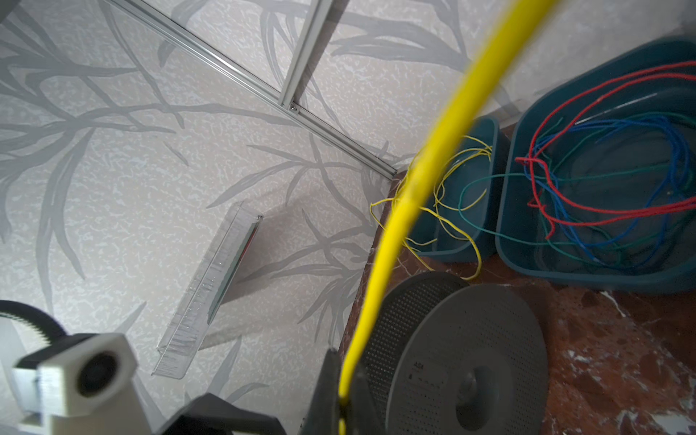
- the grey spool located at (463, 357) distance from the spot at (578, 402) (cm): 14
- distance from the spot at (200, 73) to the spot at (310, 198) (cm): 42
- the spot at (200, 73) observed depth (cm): 64
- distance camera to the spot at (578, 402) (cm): 24
